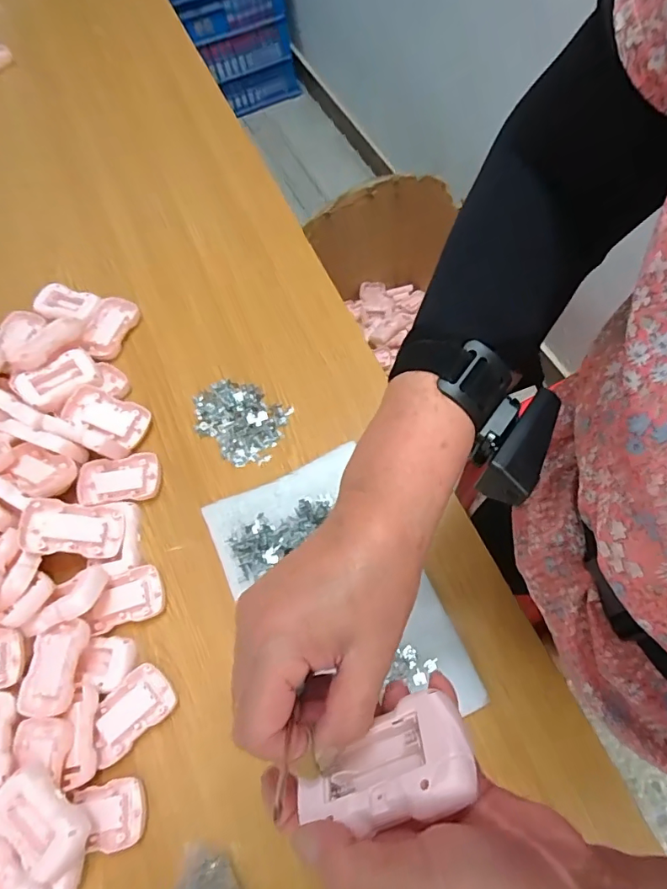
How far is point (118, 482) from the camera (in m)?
0.559
